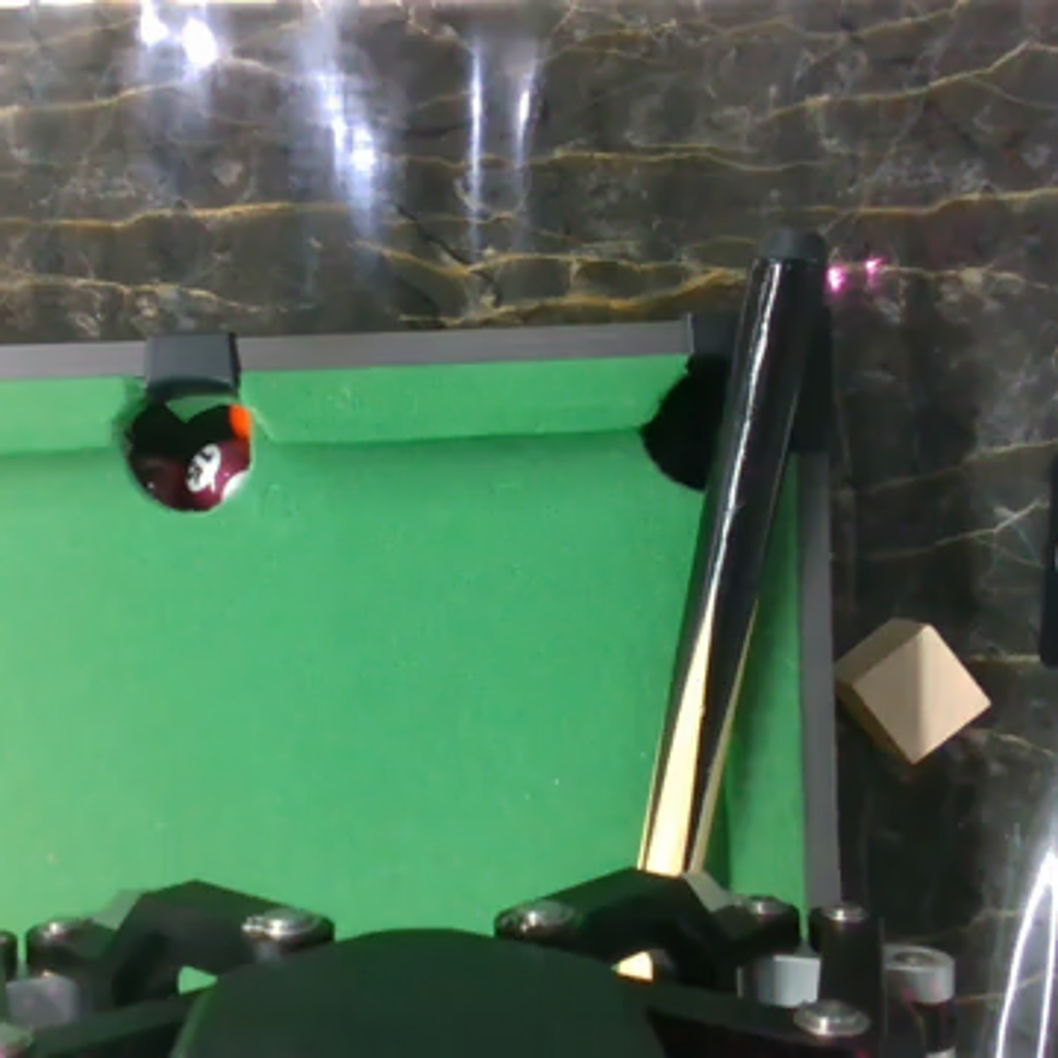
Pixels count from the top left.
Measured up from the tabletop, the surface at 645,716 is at 52 mm.
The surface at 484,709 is 51 mm above the tabletop.
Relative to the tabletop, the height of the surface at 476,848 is 51 mm.
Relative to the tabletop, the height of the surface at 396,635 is 51 mm.
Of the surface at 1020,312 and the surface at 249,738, the surface at 249,738 is higher.
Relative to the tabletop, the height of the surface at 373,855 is 51 mm.
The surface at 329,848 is 51 mm above the tabletop.
